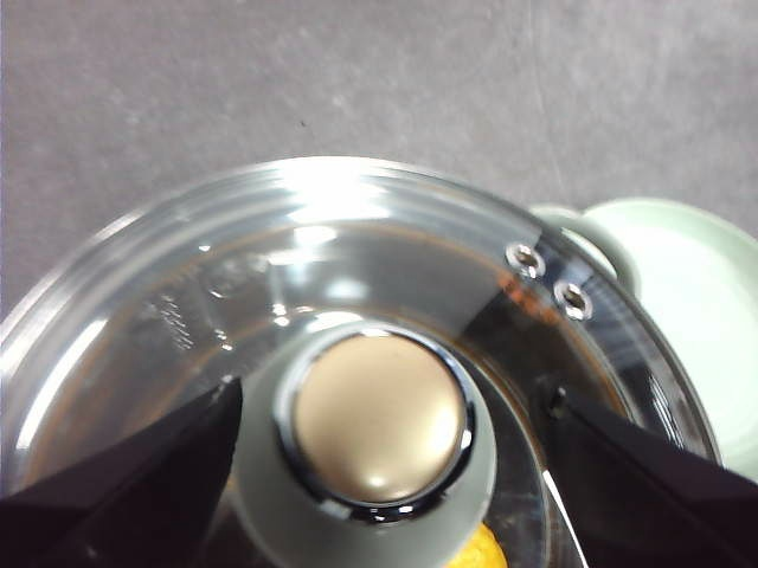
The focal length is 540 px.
How far should I advance the hand so its fingertips are level with the lid at (391, 308)? Use cm. Round it.
=> 11 cm
Is my end effector aligned on the lid at (391, 308) inside 1.1 cm? Reply YES or NO.
=> NO
